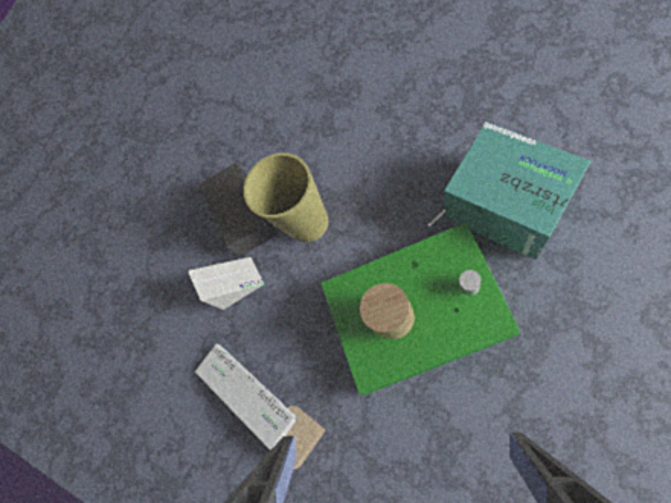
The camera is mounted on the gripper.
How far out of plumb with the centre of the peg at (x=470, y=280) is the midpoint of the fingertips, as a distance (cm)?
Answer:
15
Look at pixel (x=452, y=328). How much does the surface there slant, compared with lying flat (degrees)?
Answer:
0
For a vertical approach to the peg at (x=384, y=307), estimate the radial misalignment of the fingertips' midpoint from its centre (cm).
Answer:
12
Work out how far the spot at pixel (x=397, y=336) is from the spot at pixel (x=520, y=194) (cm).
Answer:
20
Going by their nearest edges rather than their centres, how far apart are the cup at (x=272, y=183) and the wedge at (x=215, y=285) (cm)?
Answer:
7
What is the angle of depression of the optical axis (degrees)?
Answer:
65
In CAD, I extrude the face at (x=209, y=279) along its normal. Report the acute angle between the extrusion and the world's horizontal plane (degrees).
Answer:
50
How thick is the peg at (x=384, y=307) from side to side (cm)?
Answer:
5
